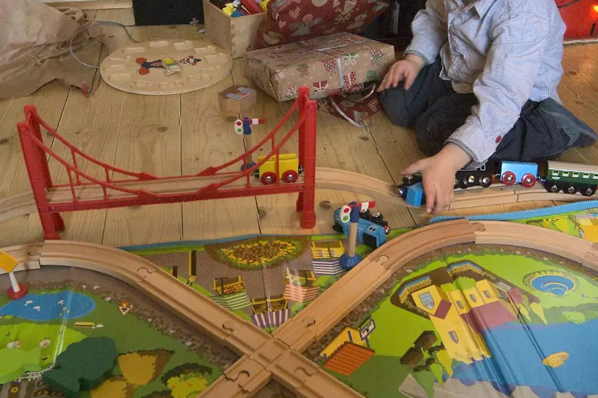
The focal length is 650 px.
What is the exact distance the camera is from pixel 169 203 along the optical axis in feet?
3.74

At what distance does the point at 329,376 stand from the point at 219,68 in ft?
3.67

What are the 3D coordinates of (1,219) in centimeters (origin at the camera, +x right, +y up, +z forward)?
(-55, -4, 121)

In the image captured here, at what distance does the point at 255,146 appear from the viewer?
1.09 metres

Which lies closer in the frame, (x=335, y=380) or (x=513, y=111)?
(x=335, y=380)

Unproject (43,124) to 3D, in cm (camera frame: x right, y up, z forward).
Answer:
(-40, 12, 102)

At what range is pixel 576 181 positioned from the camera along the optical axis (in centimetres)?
125

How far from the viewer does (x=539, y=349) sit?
96 centimetres

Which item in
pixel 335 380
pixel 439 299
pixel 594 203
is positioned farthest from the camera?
pixel 594 203

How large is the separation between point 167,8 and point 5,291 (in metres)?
1.29

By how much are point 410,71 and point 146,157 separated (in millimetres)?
621

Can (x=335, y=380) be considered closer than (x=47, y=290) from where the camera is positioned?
Yes

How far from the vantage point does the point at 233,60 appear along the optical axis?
6.05 ft

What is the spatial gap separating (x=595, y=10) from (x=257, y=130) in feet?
3.76

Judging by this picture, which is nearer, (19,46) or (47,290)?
(47,290)

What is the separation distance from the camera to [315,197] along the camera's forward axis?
4.21ft

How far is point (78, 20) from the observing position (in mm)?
1948

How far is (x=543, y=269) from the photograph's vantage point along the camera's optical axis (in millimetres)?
1097

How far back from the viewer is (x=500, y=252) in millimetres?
1133

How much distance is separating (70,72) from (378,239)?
3.45ft

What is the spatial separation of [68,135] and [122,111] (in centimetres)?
16

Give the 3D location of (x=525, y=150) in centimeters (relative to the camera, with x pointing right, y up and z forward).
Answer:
(45, 10, 131)

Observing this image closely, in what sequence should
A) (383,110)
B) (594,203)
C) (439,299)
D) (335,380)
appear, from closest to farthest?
(335,380) < (439,299) < (594,203) < (383,110)
